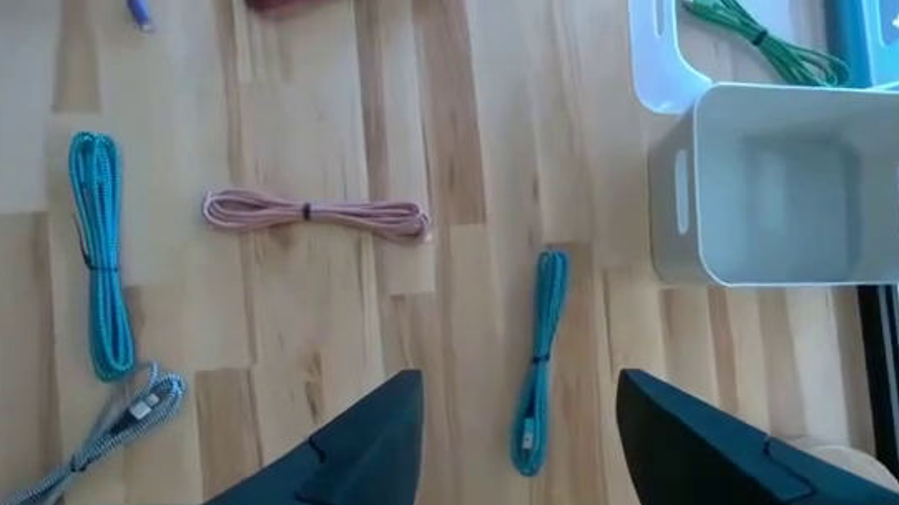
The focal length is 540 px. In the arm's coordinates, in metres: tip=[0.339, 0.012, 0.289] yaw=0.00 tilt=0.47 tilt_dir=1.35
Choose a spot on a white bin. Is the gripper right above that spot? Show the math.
White bin: at (793, 203)
Where the gripper would land: (447, 361)
Error right in the image: about 0.294 m
Error up in the image: about 0.132 m
Image right, in the arm's axes = (cos(yaw), sin(yaw)) = (cos(0.00), sin(0.00)) = (1.000, 0.000)
Image up, in the arm's axes = (-sin(yaw), cos(yaw)) = (0.000, 1.000)
Move = error right * image right + error up * image up = 0.294 * (1.000, 0.000) + 0.132 * (0.000, 1.000) = (0.294, 0.132) m
New position = tip + move = (0.339, 0.012) + (0.294, 0.132) = (0.633, 0.144) m
Length of the move = sqrt(0.294^2 + 0.132^2) = 0.322 m
Lined up (within 0.02 m)? 0.322 >= 0.02, so no
